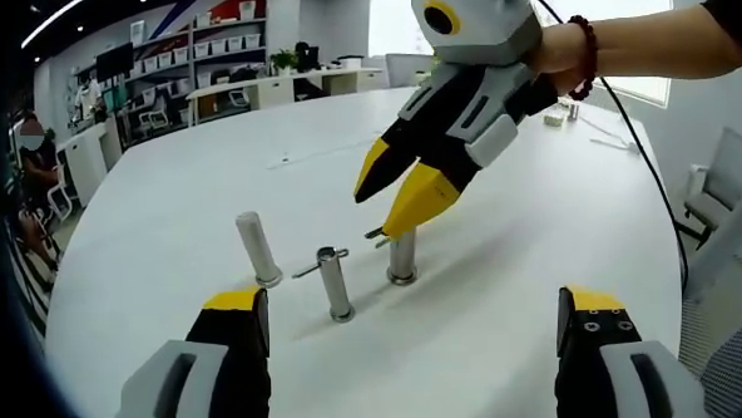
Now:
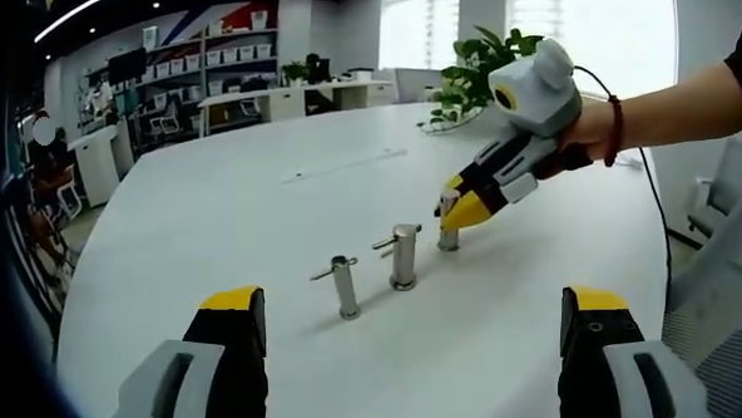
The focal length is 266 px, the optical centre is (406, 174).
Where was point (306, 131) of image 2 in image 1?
[293, 116]
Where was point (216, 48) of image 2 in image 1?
[204, 40]
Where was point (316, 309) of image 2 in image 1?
[307, 310]
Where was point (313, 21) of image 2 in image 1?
[302, 10]
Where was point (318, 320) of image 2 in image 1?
[309, 323]
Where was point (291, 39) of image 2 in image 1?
[280, 28]
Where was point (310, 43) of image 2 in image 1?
[299, 31]
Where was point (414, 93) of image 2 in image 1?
[405, 78]
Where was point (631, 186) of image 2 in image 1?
[630, 170]
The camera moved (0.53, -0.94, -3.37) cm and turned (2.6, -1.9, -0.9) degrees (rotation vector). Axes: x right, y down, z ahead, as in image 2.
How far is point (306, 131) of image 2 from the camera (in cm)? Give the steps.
Same point in image 1: (293, 116)
Lens distortion: too large to triangulate
Depth: about 80.9 cm
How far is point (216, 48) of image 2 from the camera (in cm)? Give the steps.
Same point in image 1: (204, 40)
Lens distortion: too large to triangulate
Depth: about 362.3 cm
